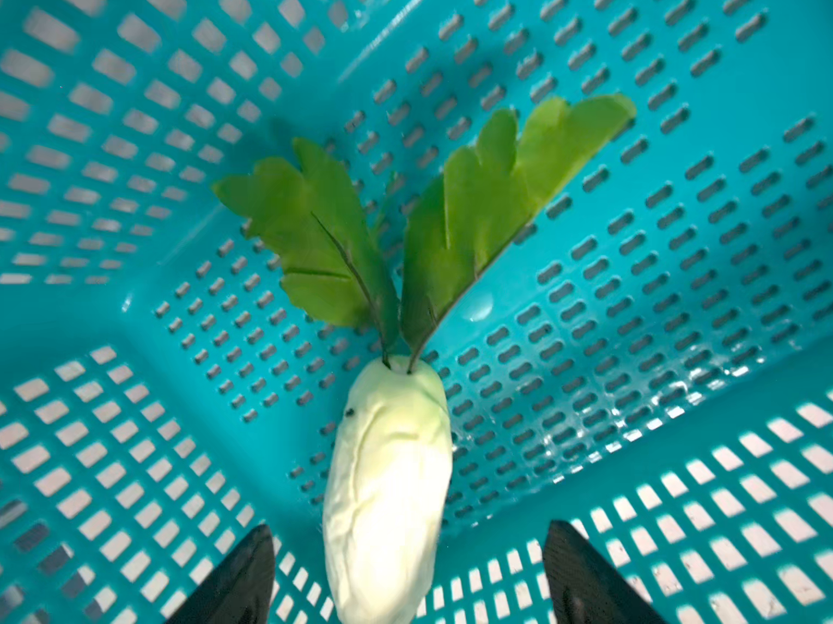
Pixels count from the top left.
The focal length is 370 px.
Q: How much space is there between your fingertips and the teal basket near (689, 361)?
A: That's about 5.3 inches.
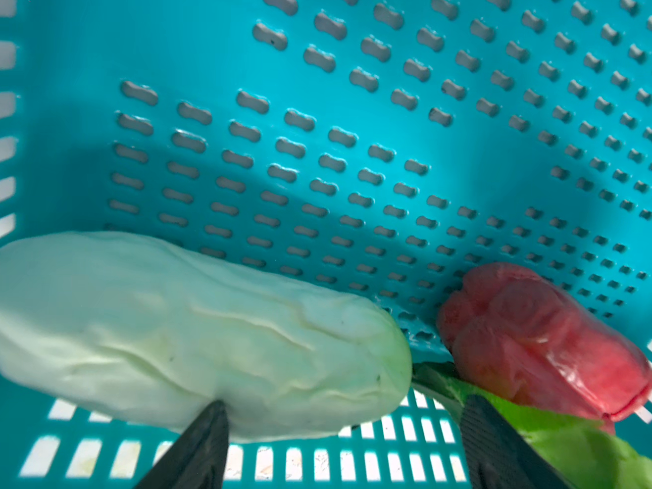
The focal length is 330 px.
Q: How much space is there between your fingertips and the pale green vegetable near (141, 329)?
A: That's about 2.3 inches.
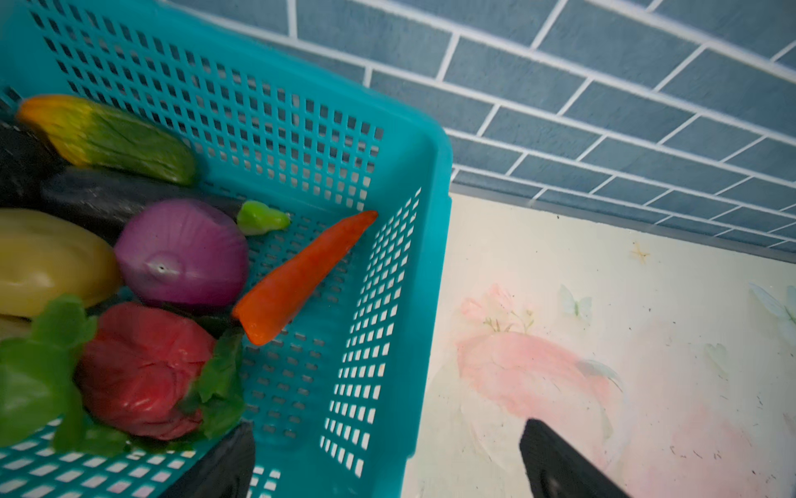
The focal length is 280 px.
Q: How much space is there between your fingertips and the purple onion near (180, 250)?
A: That's about 6.3 inches.
